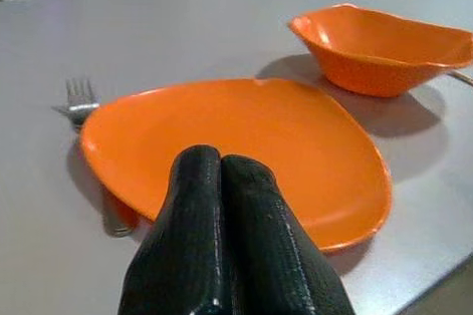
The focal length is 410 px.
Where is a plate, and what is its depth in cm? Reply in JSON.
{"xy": [340, 183], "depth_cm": 28.8}
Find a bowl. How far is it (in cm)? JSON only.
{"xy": [413, 50], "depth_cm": 46.9}
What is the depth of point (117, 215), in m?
0.255
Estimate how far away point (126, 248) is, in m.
0.231
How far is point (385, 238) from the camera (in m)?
0.254
